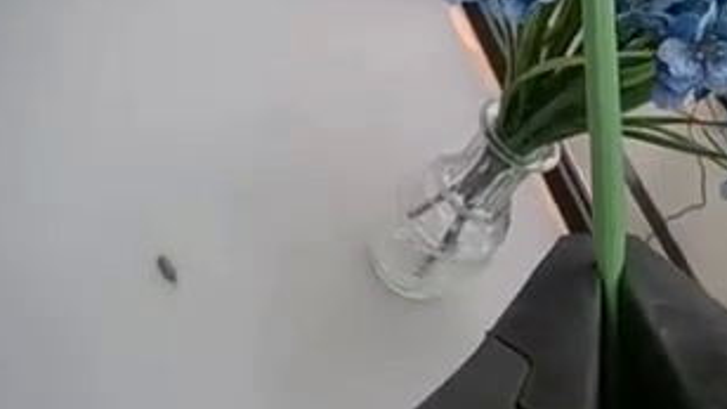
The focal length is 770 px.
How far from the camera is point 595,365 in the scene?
0.069m

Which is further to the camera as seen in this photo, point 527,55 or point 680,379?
point 527,55

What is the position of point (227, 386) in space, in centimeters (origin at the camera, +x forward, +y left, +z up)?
(40.9, 6.3, -8.8)

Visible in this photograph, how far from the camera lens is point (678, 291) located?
0.081m

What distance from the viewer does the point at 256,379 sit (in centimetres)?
41.7

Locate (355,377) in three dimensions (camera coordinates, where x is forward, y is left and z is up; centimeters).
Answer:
(44.0, 0.2, -9.3)

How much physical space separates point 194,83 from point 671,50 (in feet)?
1.129

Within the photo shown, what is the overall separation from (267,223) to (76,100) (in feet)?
0.417

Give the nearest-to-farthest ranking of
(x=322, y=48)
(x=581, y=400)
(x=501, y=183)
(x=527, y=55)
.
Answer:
(x=581, y=400)
(x=527, y=55)
(x=501, y=183)
(x=322, y=48)

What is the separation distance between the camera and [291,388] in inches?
16.61

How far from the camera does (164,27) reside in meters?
0.539

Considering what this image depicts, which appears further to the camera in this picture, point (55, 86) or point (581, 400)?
point (55, 86)

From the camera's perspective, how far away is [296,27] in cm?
59.8

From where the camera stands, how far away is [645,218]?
2.225m

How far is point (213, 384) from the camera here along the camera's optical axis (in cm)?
40.7

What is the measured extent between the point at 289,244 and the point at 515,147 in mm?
156

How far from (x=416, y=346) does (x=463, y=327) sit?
3.9 cm

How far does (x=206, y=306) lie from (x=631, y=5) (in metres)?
0.269

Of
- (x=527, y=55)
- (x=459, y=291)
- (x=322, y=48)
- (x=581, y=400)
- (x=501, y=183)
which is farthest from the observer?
(x=322, y=48)

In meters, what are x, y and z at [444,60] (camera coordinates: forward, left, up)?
(0.656, -0.070, 0.123)

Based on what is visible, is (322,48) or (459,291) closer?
(459,291)

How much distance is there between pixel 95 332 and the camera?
1.313 feet

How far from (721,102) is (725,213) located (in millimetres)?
2408
